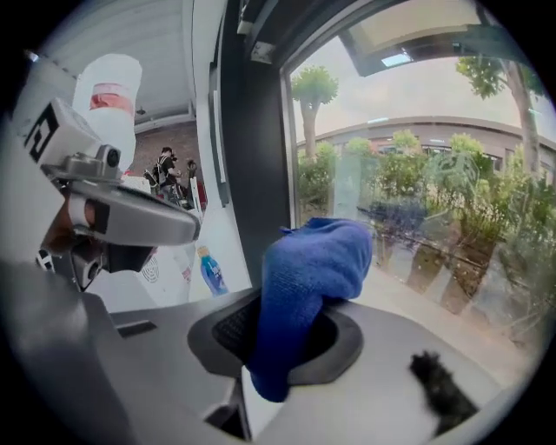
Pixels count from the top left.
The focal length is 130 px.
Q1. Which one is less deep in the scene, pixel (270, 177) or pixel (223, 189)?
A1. Pixel (270, 177).

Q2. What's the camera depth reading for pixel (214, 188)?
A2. Estimated at 247.3 cm.

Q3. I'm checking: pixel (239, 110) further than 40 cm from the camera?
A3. no

